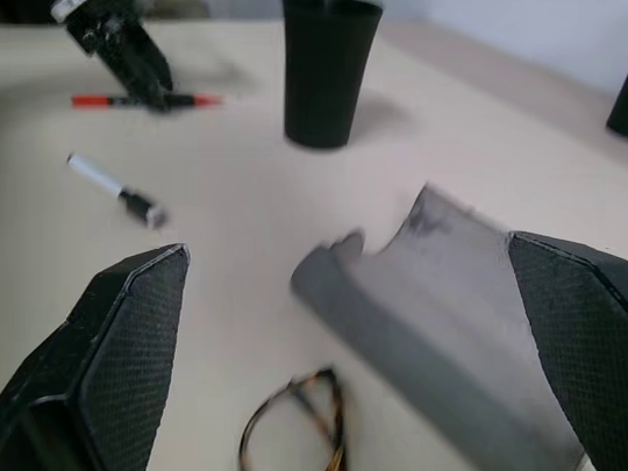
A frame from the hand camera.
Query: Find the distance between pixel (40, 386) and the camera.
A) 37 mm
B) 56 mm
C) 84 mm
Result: B
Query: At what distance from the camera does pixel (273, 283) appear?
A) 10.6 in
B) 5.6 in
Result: A
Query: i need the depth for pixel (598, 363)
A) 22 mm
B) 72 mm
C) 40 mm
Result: B
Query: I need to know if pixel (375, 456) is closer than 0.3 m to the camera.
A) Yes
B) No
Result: A
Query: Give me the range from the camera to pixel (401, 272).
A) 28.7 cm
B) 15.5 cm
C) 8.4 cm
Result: A
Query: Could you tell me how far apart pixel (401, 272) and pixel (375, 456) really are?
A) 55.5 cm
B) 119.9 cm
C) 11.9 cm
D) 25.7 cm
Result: C
